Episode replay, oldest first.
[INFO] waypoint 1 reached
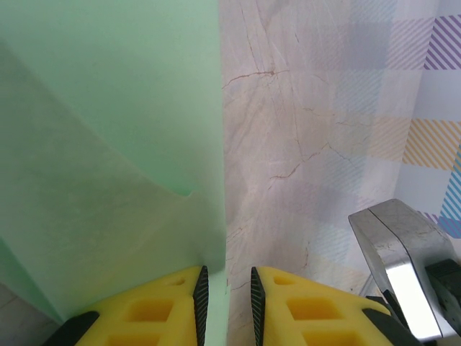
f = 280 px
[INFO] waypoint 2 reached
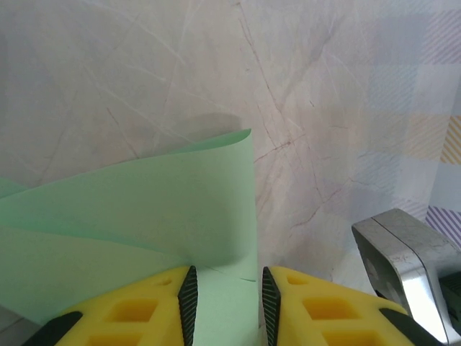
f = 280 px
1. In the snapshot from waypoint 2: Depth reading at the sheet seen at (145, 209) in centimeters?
7.5 cm
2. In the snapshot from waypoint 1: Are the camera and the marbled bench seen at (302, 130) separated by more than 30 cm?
no
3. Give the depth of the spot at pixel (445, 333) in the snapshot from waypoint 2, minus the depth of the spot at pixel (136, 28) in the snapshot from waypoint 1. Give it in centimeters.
3.5 cm
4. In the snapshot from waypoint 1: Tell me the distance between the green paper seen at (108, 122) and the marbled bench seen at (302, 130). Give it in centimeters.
10.4 cm
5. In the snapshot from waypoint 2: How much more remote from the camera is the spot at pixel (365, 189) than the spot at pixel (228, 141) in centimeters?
12.4 cm
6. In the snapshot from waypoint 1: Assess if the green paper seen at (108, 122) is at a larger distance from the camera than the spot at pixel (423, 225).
no
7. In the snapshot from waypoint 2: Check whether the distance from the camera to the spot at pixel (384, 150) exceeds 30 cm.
no
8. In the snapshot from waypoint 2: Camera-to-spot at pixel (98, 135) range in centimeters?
6.4 cm
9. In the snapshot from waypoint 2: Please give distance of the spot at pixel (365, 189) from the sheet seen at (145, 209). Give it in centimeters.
19.0 cm
